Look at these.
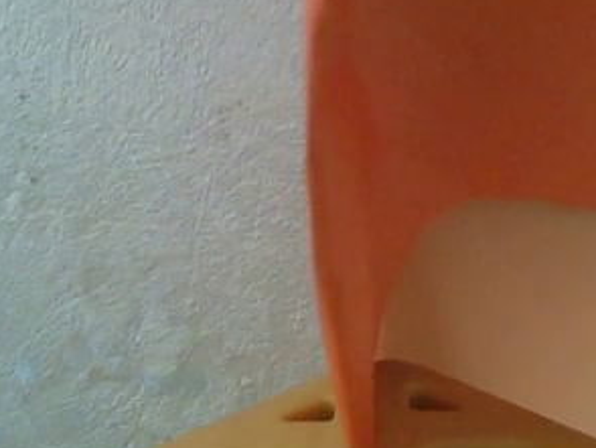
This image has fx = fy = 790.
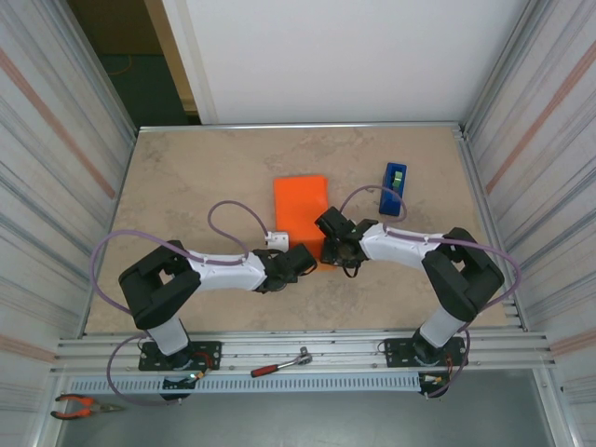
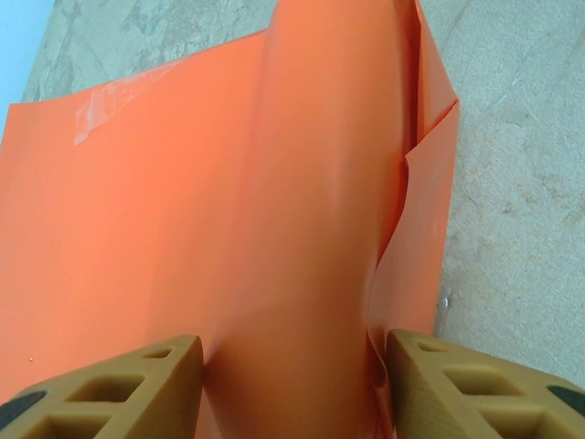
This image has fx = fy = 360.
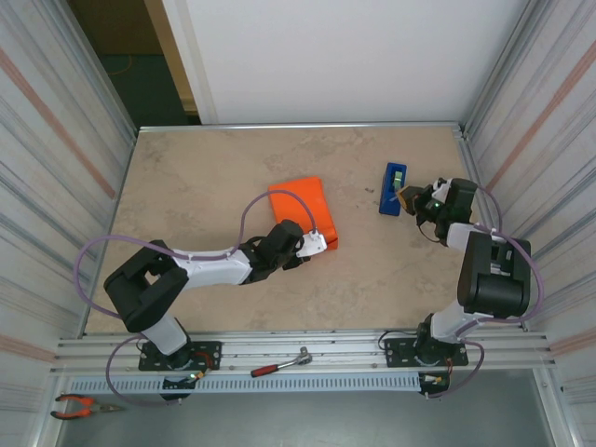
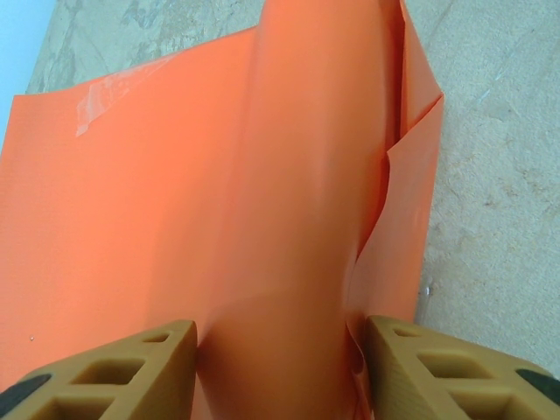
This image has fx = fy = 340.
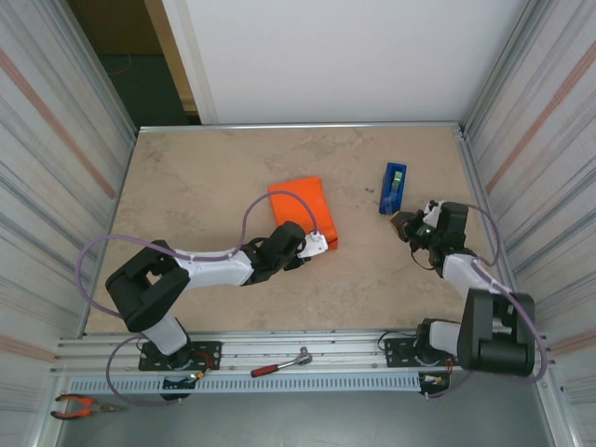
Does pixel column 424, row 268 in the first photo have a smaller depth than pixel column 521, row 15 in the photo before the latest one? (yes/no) yes
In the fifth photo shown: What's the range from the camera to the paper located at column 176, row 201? 11.3 cm
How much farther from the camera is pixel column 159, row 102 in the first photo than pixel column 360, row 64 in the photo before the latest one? 2.4 cm
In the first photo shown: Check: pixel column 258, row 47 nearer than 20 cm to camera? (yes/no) yes
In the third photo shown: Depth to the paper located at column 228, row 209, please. 10.3 cm
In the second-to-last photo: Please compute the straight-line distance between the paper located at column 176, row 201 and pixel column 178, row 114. 3.2 cm
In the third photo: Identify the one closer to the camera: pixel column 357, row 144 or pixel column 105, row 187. pixel column 357, row 144
